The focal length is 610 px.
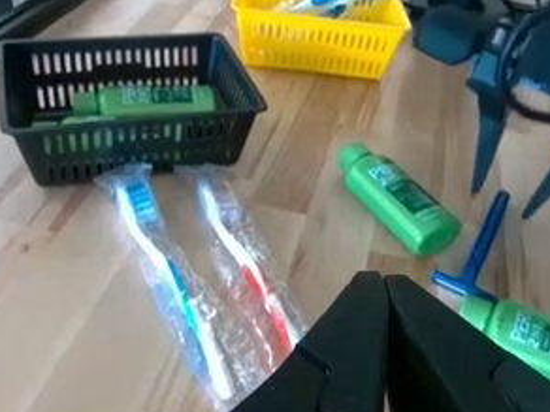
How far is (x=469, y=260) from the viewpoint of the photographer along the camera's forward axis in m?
0.37

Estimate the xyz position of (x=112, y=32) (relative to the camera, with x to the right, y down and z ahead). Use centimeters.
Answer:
(-14.8, -15.8, 57.0)

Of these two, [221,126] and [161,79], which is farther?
[161,79]

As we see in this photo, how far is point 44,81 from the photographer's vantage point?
1.442ft

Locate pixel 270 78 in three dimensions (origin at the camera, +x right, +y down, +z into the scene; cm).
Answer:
(-0.3, -11.2, 53.7)

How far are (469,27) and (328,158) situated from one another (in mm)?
138

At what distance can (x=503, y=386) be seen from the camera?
0.210 feet

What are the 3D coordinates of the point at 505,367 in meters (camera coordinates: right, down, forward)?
(0.027, 0.019, 0.068)

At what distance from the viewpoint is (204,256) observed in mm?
362

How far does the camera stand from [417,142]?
48.3 centimetres

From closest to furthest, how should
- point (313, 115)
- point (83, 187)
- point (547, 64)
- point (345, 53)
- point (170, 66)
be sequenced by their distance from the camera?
point (547, 64) < point (83, 187) < point (170, 66) < point (313, 115) < point (345, 53)

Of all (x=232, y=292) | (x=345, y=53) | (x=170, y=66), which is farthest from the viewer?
(x=345, y=53)

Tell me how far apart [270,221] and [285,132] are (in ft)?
0.34

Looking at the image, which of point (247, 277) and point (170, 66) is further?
point (170, 66)

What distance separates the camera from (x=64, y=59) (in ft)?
1.44

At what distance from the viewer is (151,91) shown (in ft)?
1.47

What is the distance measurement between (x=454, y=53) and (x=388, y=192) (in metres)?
0.10

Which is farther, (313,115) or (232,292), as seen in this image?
(313,115)

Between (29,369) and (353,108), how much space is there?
325 millimetres

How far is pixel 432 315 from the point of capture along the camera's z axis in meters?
0.09

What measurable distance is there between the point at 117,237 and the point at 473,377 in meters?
0.32

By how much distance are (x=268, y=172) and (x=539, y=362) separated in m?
0.22

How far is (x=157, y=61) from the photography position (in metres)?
0.46
